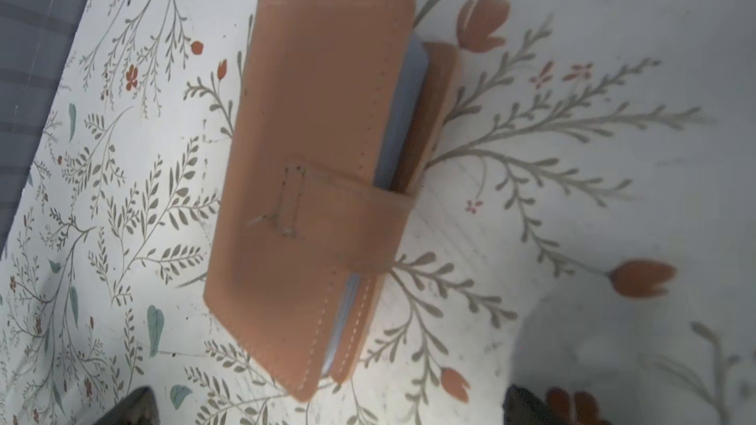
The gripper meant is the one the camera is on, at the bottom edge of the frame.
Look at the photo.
Your fingertips get to the strap near (338, 221) if you move the hand 0.1in to the right, 1.7in up and 0.7in forward.
